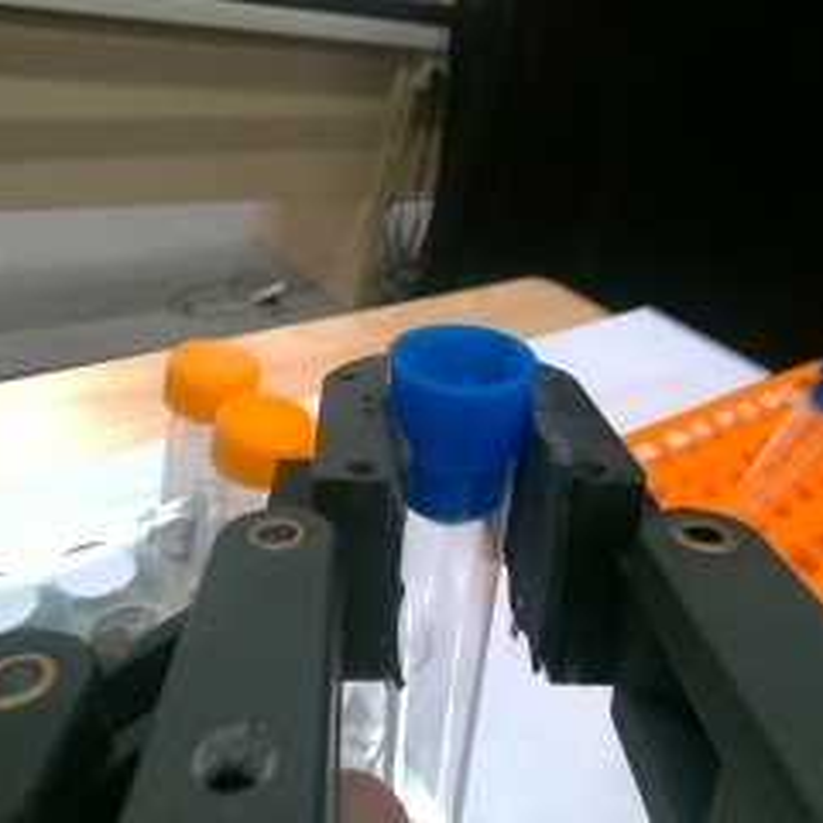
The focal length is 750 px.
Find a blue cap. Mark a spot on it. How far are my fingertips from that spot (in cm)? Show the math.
Where the fingertips would meet: pixel (432, 424), depth ≈ 11.2 cm
Blue cap: pixel (464, 454), depth ≈ 9.6 cm
Forward = object depth − fingertip depth = 9.6 − 11.2 = -1.6 cm
Right of the fingertips ≈ 0.3 cm
Down from the fingertips ≈ 0.4 cm
Distance = √(forward² + right² + down²) = √((-1.6)² + 0.3² + 0.4²) = 1.7 cm
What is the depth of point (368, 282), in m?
1.914
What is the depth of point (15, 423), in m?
0.366
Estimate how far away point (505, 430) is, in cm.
9.6
